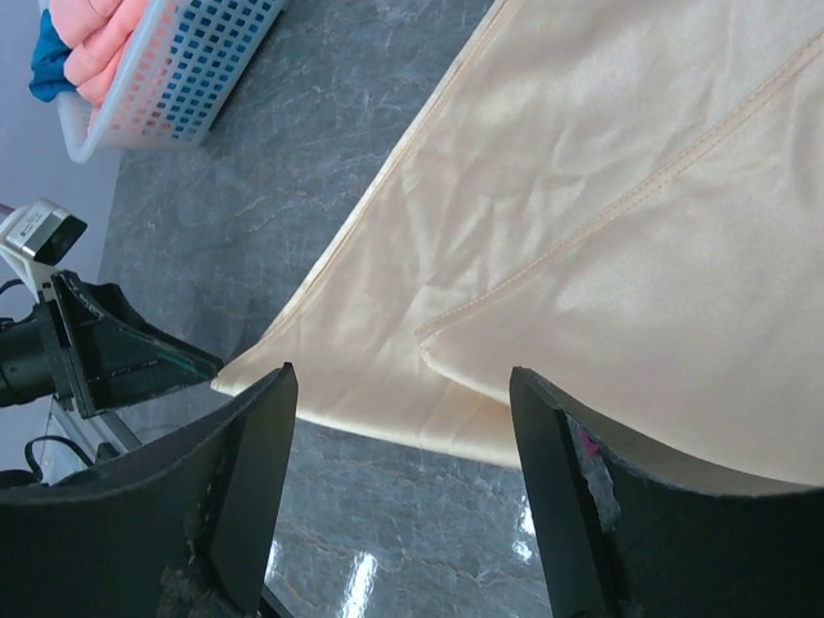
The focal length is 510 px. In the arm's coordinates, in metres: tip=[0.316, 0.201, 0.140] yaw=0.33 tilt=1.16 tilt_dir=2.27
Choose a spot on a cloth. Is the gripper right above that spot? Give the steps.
Cloth: pixel (594, 215)
Spot straight below the gripper: (567, 384)
Error right in the image ≈ 0.019 m
Error up in the image ≈ 0.080 m
Image right, in the arm's axes = (cos(yaw), sin(yaw)) = (cos(0.33), sin(0.33)) = (0.946, 0.324)
Image up, in the arm's axes = (-sin(yaw), cos(yaw)) = (-0.324, 0.946)
Move = error right × image right + error up × image up = 0.019 × (0.946, 0.324) + 0.080 × (-0.324, 0.946) = (-0.008, 0.082) m
New position = tip + move = (0.316, 0.201) + (-0.008, 0.082) = (0.308, 0.283) m
Distance to move = √((-0.008)² + 0.082²) = 0.082 m
Lined up (within 0.02 m)? 0.082 ≥ 0.02, so no
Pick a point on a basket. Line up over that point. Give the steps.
Basket: pixel (189, 50)
Spot straight below the gripper: (567, 384)
Error right in the image ≈ -0.267 m
Error up in the image ≈ 0.266 m
Image right, in the arm's axes = (cos(yaw), sin(yaw)) = (cos(0.33), sin(0.33)) = (0.946, 0.324)
Image up, in the arm's axes = (-sin(yaw), cos(yaw)) = (-0.324, 0.946)
Move = error right × image right + error up × image up = -0.267 × (0.946, 0.324) + 0.266 × (-0.324, 0.946) = (-0.339, 0.165) m
New position = tip + move = (0.316, 0.201) + (-0.339, 0.165) = (-0.023, 0.366) m
Distance to move = √((-0.339)² + 0.165²) = 0.377 m
Lined up to begin with (within 0.02 m)? 0.377 ≥ 0.02, so no
